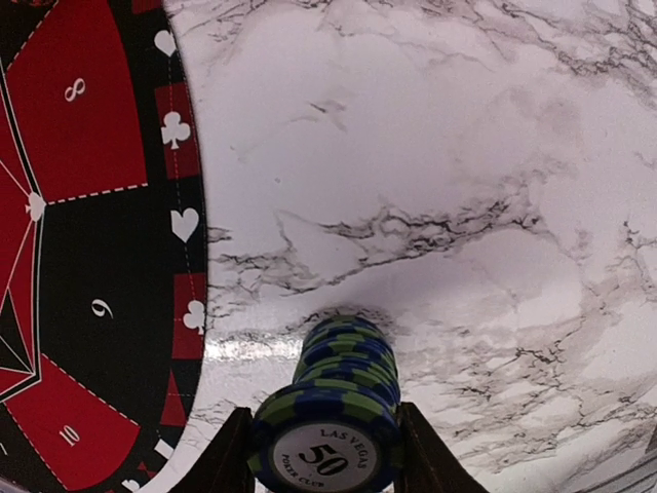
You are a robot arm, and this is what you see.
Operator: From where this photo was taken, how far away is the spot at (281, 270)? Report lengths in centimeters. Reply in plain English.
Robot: The z-distance from the camera to the spot at (281, 270) is 15.1 cm.
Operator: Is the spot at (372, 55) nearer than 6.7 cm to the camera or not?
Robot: no
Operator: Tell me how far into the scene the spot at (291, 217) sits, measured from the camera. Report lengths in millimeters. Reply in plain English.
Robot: In camera coordinates, the spot at (291, 217) has a depth of 147 mm.
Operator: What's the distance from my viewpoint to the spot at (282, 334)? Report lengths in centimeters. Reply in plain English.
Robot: The camera sees the spot at (282, 334) at a depth of 15.6 cm.
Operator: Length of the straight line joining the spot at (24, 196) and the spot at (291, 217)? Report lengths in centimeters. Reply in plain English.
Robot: A string stretched from the spot at (24, 196) to the spot at (291, 217) would measure 15.0 cm.
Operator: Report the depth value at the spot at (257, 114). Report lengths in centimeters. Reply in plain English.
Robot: Measured from the camera, the spot at (257, 114) is 14.0 cm away.
